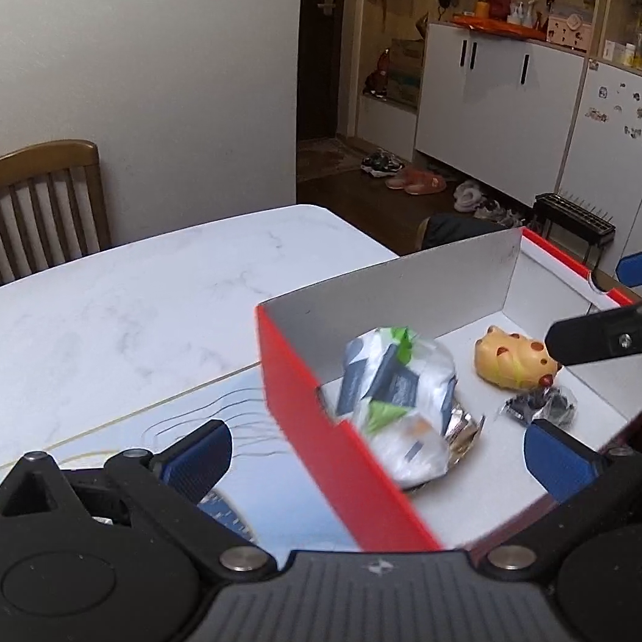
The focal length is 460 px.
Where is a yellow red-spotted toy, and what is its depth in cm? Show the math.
Position in the image: (512, 363)
Edge pixels: (506, 389), (523, 334)
Span in the image = √((523 - 506)² + (389 - 334)²) = 58 px
Actual span ≈ 5.0 cm
Depth = focal length × actual span / span in the image = 460 × 5.0 / 58 = 39.7 cm
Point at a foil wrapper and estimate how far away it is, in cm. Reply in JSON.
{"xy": [463, 432], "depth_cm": 32.3}
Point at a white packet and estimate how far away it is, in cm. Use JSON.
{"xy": [395, 389], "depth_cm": 30.3}
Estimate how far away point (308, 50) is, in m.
2.650
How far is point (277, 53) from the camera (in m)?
1.115
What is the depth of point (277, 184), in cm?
136.9
